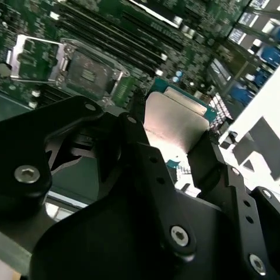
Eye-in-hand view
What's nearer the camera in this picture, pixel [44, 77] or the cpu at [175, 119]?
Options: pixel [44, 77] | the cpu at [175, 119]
the cpu at [175, 119]
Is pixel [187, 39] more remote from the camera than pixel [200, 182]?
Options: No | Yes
Yes
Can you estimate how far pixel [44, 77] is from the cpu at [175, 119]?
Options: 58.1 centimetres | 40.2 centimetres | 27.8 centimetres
27.8 centimetres
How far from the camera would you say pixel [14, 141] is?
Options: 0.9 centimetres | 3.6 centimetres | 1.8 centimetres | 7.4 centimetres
7.4 centimetres
